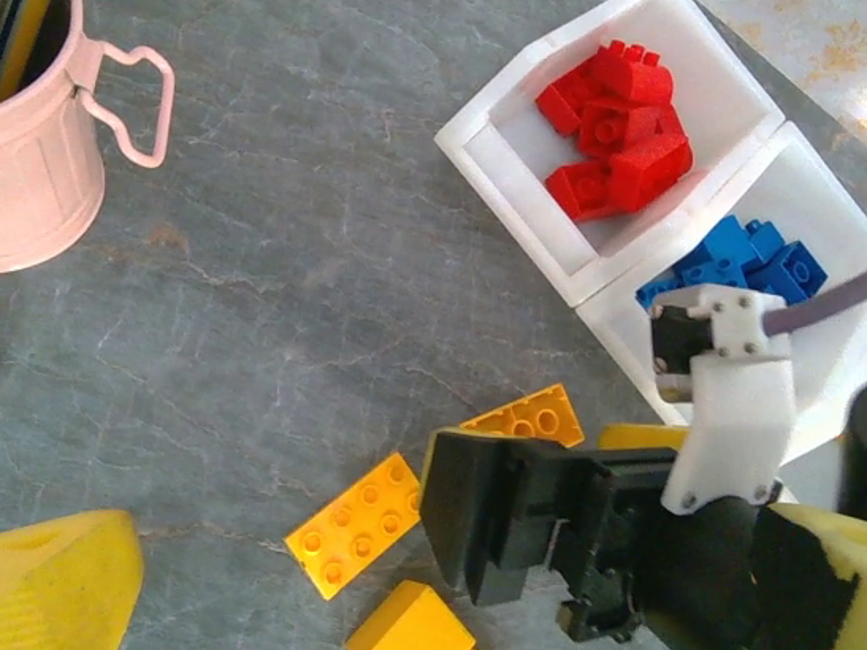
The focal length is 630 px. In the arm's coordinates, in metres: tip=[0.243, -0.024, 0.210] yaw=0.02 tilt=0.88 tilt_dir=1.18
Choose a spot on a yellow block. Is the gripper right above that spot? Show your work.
Yellow block: at (409, 641)
Where the gripper would land: (243, 531)
Offset right in the picture ≈ 0.063 m
Offset up in the picture ≈ -0.043 m
Picture right, in the arm's axes = (cos(yaw), sin(yaw)) = (cos(0.02), sin(0.02)) = (1.000, 0.020)
Picture up, in the arm's axes = (-sin(yaw), cos(yaw)) = (-0.020, 1.000)
Move = offset right × picture right + offset up × picture up = 0.063 × (1.000, 0.020) + (-0.043) × (-0.020, 1.000) = (0.064, -0.042) m
Target = tip + move = (0.243, -0.024) + (0.064, -0.042) = (0.307, -0.066) m
Length of the move = √(0.064² + (-0.042)²) = 0.077 m
Lined up (within 0.02 m)? 0.077 ≥ 0.02, so no
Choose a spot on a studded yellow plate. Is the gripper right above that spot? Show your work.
Studded yellow plate: at (354, 525)
Where the gripper would land: (243, 531)
Offset right in the picture ≈ 0.045 m
Offset up in the picture ≈ 0.002 m
Picture right, in the arm's axes = (cos(yaw), sin(yaw)) = (cos(0.02), sin(0.02)) = (1.000, 0.020)
Picture up, in the arm's axes = (-sin(yaw), cos(yaw)) = (-0.020, 1.000)
Move = offset right × picture right + offset up × picture up = 0.045 × (1.000, 0.020) + 0.002 × (-0.020, 1.000) = (0.045, 0.003) m
Target = tip + move = (0.243, -0.024) + (0.045, 0.003) = (0.288, -0.021) m
Length of the move = √(0.045² + 0.003²) = 0.045 m
Lined up (within 0.02 m)? 0.045 ≥ 0.02, so no
